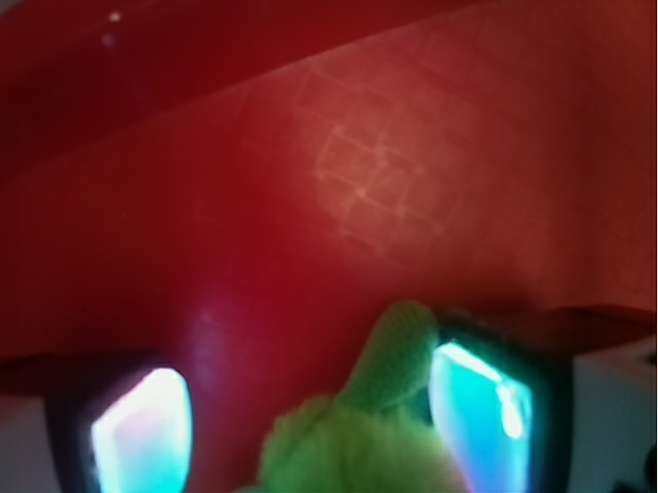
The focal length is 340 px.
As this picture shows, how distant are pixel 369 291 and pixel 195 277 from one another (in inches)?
1.63

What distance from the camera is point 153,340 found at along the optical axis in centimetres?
8.0

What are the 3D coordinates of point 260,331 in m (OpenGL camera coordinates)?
(-0.012, -0.019, -0.081)

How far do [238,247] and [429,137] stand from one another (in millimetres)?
52

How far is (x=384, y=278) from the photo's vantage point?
83mm

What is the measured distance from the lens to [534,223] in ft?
0.274

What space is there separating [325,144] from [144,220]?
45mm

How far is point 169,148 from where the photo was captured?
0.075m

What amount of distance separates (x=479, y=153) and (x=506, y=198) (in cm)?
1.3

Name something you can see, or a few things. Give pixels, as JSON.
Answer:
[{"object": "green animal", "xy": [360, 437]}]

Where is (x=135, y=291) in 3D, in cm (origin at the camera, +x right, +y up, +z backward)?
(-4.2, -0.9, -7.9)

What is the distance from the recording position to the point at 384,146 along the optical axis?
0.079 meters

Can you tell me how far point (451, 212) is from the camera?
0.082 metres

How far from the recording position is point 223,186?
77mm

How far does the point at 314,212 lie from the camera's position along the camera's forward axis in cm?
8.0
